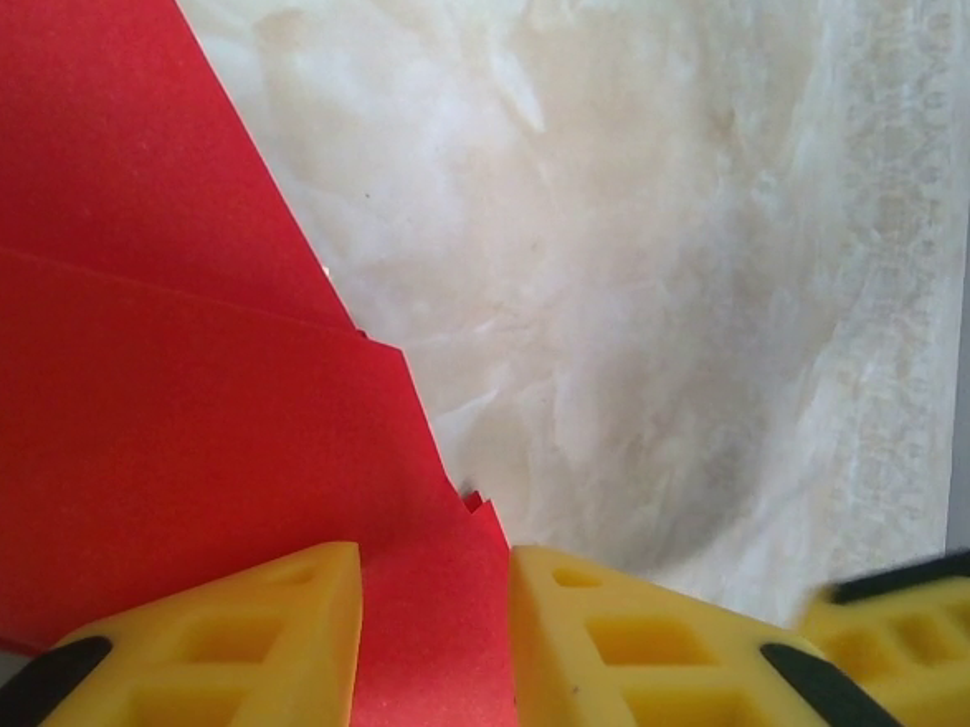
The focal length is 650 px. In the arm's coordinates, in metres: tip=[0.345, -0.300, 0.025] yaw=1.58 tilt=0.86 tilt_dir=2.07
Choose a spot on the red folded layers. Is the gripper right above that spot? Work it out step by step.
Red folded layers: at (159, 430)
Spot straight below the gripper: (402, 558)
Error right in the picture ~ -0.036 m
Error up in the picture ~ 0.025 m
Picture right, in the arm's axes = (cos(yaw), sin(yaw)) = (cos(1.58), sin(1.58)) = (-0.009, 1.000)
Picture up, in the arm's axes = (-sin(yaw), cos(yaw)) = (-1.000, -0.009)
Move = error right * picture right + error up * picture up = -0.036 * (-0.009, 1.000) + 0.025 * (-1.000, -0.009) = (-0.025, -0.036) m
Goal = tip + move = (0.345, -0.300) + (-0.025, -0.036) = (0.320, -0.336) m
Distance to move = sqrt((-0.025)**2 + (-0.036)**2) = 0.044 m
Lined up (within 0.02 m)? 0.044 >= 0.02, so no
